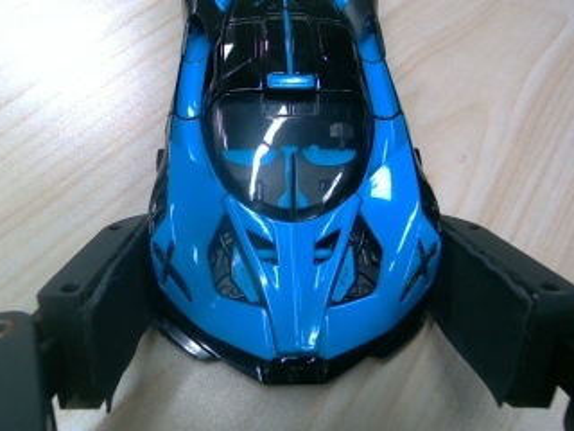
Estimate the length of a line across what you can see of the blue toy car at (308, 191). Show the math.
Real size ≈ 6.1 cm
Opposite edges: (155, 191), (431, 191)
Apparent size = 431 - 155 = 276 px
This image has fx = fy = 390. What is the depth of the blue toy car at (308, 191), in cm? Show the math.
Distance from the camera = focal length * real size / apparent size = 390 * 6.1 / 276 = 8.6 cm
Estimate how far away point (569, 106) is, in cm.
14.1
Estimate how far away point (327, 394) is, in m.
0.094
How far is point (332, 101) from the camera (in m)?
0.088
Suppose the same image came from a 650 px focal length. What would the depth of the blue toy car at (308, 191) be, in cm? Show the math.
Distance from the camera = focal length * real size / apparent size = 650 * 6.1 / 276 = 14.4 cm
